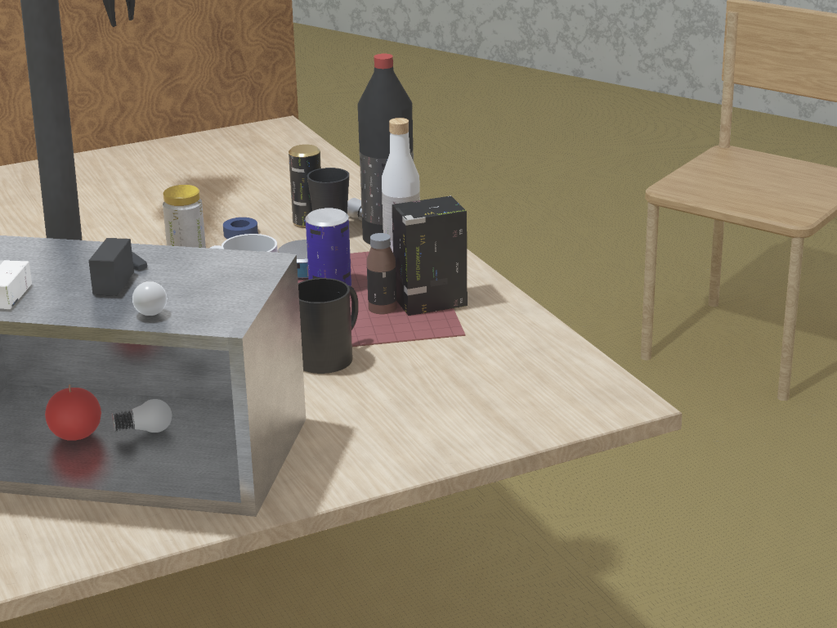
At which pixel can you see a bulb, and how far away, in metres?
(145, 417), 2.020 metres

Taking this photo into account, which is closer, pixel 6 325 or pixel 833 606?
pixel 6 325

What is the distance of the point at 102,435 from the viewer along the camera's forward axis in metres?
2.041

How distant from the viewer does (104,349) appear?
211.5cm

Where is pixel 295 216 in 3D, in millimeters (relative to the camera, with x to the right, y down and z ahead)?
(-208, -166, 2684)

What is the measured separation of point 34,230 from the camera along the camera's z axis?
270.4 centimetres

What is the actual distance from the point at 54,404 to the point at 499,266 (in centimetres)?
270.9

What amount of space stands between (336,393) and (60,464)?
0.390 meters

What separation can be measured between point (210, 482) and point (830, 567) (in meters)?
1.736

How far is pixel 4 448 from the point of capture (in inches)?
79.38

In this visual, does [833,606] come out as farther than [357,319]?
Yes

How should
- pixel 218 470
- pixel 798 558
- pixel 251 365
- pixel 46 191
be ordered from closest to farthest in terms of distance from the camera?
pixel 251 365 → pixel 218 470 → pixel 46 191 → pixel 798 558

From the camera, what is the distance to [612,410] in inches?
82.96

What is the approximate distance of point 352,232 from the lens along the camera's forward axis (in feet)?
8.750

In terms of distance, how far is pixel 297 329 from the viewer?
2.029 metres

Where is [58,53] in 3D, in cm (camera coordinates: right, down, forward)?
(-46.7, -33.8, 205.6)

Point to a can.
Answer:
[299,181]

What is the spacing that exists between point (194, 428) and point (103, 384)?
0.554ft

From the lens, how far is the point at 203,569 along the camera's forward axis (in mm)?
3278
